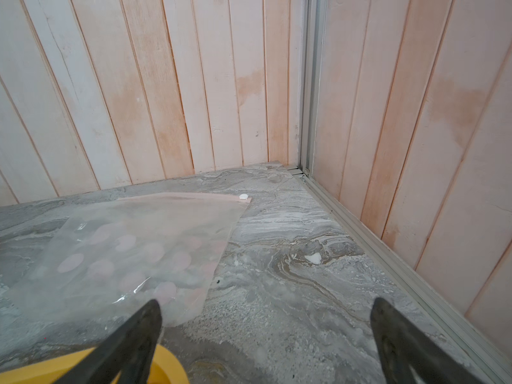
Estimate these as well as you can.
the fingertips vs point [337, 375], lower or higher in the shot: higher
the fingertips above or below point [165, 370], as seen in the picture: above
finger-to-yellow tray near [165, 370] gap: 3.2 inches
